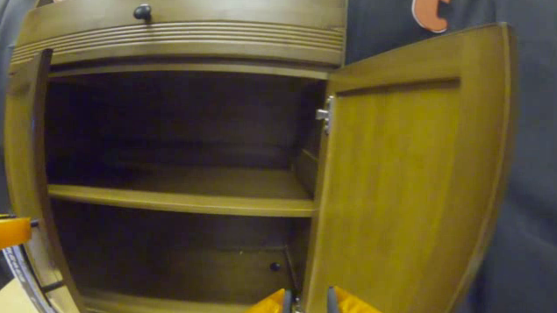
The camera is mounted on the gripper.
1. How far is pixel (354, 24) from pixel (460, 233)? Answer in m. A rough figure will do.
Close to 0.84 metres.
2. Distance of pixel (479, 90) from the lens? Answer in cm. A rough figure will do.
It's roughly 12 centimetres from the lens.
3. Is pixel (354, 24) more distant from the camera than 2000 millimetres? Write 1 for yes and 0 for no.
0
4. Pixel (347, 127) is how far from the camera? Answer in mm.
Close to 289 millimetres.
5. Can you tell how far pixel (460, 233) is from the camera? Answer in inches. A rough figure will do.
Roughly 5 inches from the viewpoint.
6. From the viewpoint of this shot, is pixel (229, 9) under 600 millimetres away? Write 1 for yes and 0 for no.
1
